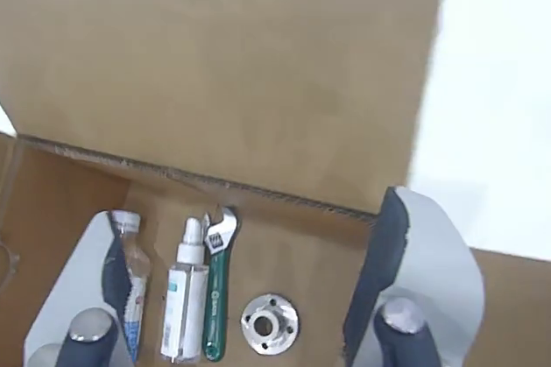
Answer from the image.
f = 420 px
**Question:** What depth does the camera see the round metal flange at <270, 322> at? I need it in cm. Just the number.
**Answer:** 41.0

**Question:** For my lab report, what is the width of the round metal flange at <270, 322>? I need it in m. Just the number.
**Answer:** 0.058

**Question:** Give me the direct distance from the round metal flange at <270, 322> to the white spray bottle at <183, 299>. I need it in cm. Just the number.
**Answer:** 8.8

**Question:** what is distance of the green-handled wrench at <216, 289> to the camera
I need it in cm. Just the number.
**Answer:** 42.6

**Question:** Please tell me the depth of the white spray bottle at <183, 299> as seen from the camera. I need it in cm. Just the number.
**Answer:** 40.7

